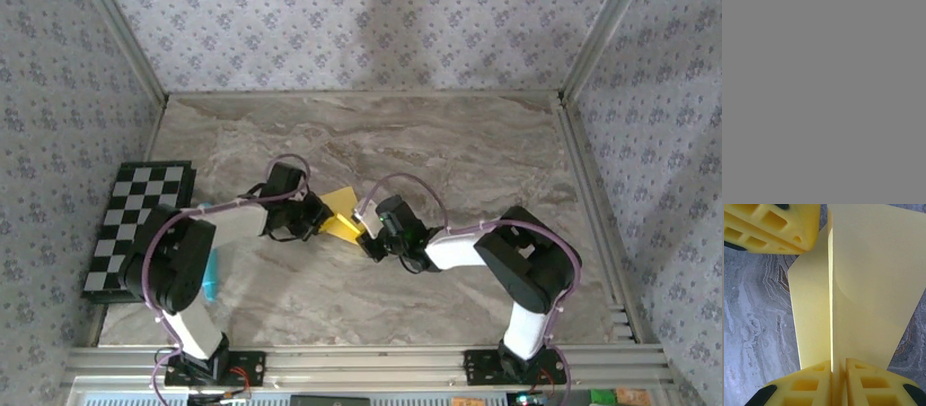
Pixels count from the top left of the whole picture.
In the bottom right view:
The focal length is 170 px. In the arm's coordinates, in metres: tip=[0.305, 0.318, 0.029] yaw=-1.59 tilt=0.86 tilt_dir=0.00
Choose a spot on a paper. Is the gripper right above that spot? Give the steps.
Paper: pixel (880, 279)
Going straight down, the gripper lands at: (840, 367)
Error right in the picture ≈ 0.032 m
Error up in the picture ≈ 0.062 m
Picture right, in the arm's axes = (cos(yaw), sin(yaw)) = (cos(-1.59), sin(-1.59)) = (-0.019, -1.000)
Picture up, in the arm's axes = (-sin(yaw), cos(yaw)) = (1.000, -0.019)
Move = error right · picture right + error up · picture up = 0.032 · (-0.019, -1.000) + 0.062 · (1.000, -0.019) = (0.061, -0.033) m
Goal = tip + move = (0.305, 0.318) + (0.061, -0.033) = (0.366, 0.285) m
Length of the move = √(0.061² + (-0.033)²) = 0.069 m
Lined up (within 0.02 m)? 0.069 ≥ 0.02, so no
